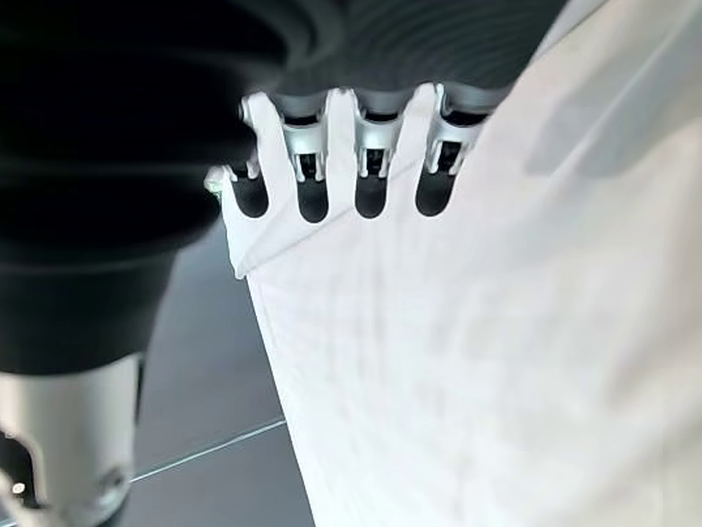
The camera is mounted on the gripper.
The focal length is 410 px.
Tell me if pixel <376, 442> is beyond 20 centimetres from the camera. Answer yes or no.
yes

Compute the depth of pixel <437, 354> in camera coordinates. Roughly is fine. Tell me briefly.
33 centimetres, roughly.

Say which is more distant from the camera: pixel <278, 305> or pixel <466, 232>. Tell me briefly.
The farther one is pixel <278, 305>.

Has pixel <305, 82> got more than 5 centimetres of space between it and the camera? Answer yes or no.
yes

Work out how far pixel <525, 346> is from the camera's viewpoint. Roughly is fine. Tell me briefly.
It's about 25 centimetres away.

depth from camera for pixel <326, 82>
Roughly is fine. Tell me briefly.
9 centimetres.

